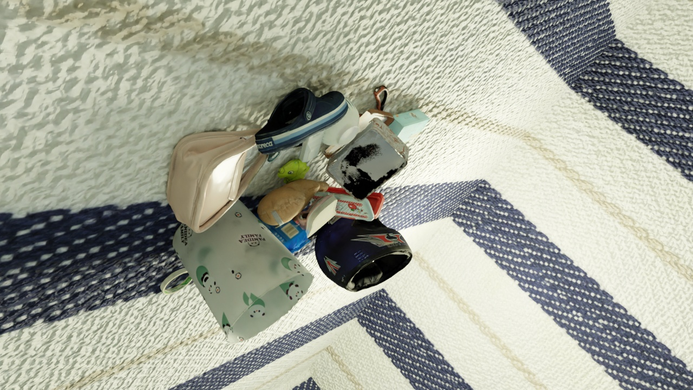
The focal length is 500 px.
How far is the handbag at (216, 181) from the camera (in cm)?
96.6
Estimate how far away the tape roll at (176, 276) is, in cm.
122.3
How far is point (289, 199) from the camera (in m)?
1.149
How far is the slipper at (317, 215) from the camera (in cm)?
124.2
